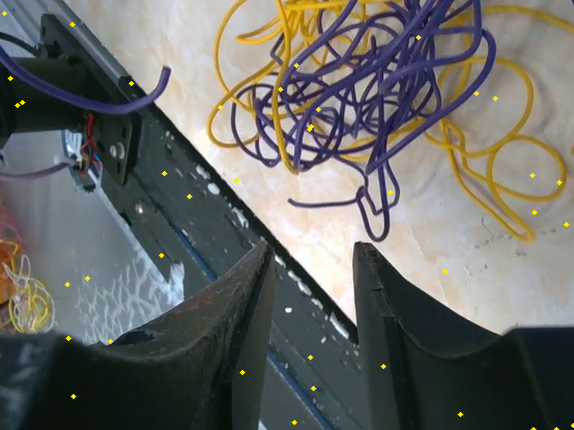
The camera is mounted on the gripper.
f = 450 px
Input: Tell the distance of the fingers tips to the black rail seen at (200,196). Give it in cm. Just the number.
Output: 18.7
